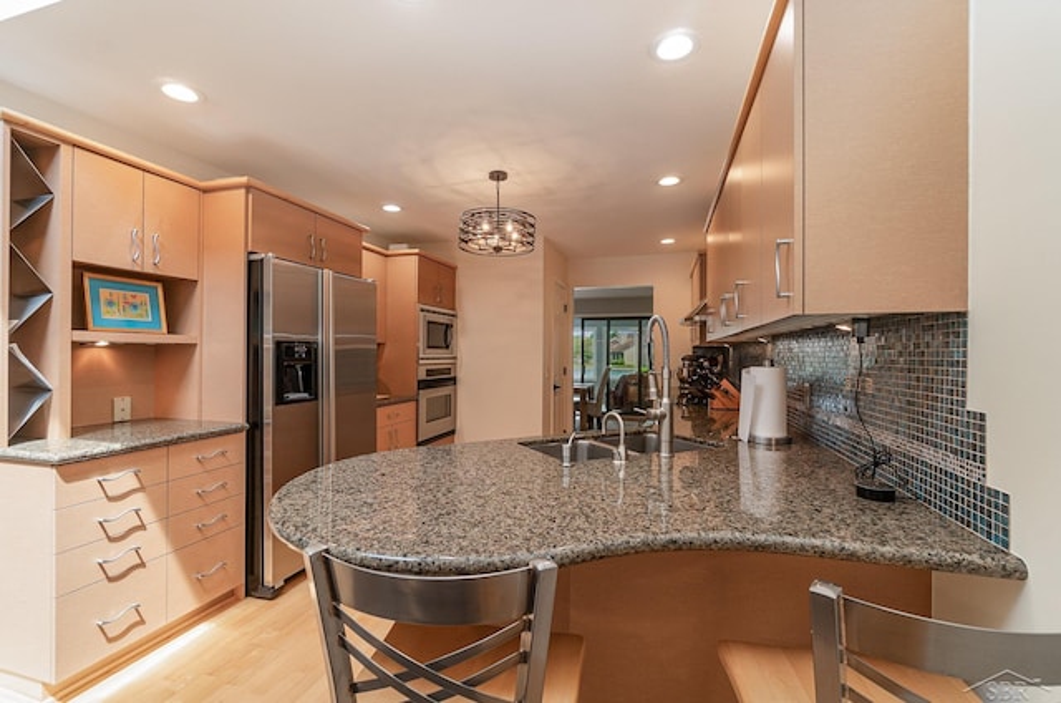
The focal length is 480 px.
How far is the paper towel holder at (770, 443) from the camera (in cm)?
190.2
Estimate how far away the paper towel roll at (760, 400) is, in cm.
192.3
